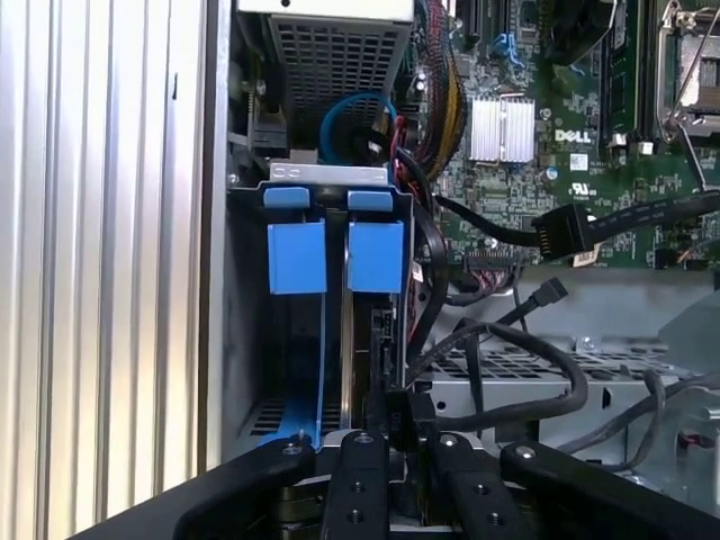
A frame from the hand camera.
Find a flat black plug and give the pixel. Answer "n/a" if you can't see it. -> [558, 231]
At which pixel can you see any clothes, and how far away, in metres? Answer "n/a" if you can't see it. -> n/a
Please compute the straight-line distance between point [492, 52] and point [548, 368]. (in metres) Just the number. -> 0.214
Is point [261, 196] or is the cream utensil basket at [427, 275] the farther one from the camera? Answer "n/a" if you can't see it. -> n/a
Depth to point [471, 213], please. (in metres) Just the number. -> 0.299
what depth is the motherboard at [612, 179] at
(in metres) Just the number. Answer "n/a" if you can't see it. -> 0.313
